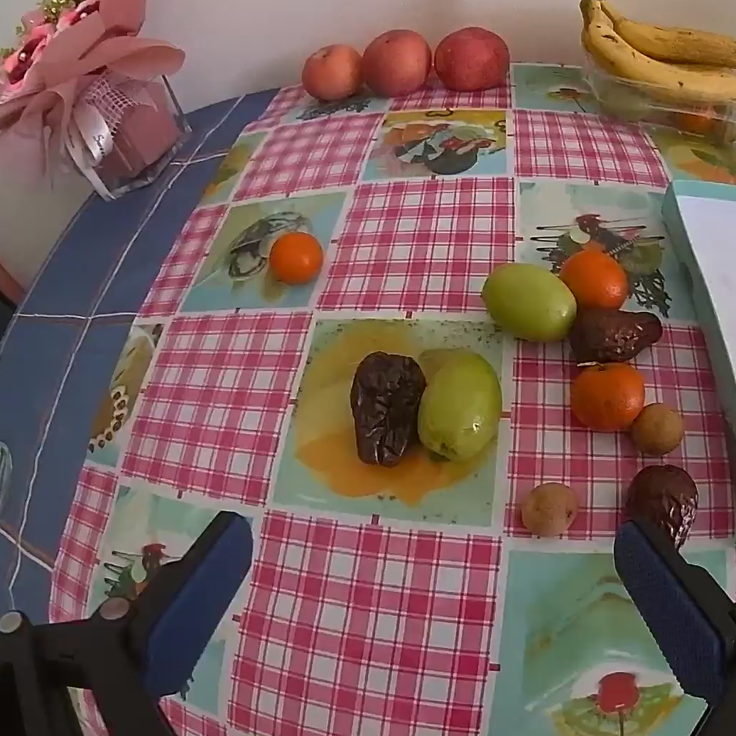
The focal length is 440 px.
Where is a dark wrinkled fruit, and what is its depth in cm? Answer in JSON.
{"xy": [388, 385], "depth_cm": 19.6}
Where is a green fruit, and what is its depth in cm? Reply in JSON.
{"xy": [526, 299], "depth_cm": 20.5}
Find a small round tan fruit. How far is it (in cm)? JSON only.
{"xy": [656, 430], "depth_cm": 17.9}
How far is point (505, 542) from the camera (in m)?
0.186
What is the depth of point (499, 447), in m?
0.208
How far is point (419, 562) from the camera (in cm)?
18.7
